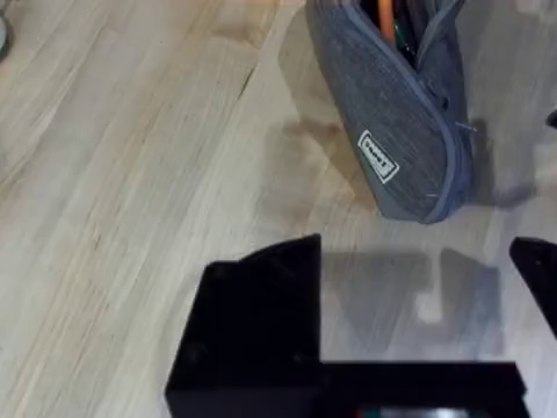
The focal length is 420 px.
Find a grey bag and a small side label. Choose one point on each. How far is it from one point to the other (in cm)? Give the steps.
Grey bag: at (400, 102), depth ≈ 27.2 cm
Small side label: at (385, 167), depth ≈ 30.2 cm
Difference in the image plane ≈ 3.9 cm
Depth difference = 30.2 - 27.2 = 3.0 cm
Distance = √(difference in the image plane² + depth difference²) = √(3.9² + 3.0²) = 4.9 cm
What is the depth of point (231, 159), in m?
0.34
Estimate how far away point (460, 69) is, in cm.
31.9
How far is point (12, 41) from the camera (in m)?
0.36
